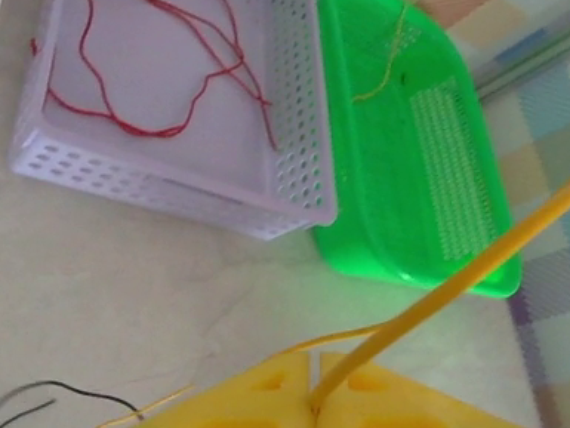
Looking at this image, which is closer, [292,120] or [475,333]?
[292,120]

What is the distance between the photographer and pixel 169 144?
0.51 metres

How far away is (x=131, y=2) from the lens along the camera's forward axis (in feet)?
1.76

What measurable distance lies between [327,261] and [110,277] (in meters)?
0.22

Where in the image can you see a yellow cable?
[486,262]

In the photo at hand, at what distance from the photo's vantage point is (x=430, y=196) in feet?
2.40

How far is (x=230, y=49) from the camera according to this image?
60.5cm

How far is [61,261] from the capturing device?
0.41 metres

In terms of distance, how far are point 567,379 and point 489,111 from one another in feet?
1.42

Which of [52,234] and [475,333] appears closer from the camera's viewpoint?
[52,234]

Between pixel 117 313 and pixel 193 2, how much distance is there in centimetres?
33.5

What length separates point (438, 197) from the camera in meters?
0.73

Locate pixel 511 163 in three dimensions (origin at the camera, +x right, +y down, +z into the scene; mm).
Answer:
(363, -80, 910)

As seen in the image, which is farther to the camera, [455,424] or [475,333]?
[475,333]

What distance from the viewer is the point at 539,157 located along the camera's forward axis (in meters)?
0.88

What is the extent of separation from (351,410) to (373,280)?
0.56 metres

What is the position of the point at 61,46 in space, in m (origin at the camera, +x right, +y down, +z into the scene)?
(-0.182, -0.136, 0.471)

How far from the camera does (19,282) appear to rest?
39.2cm
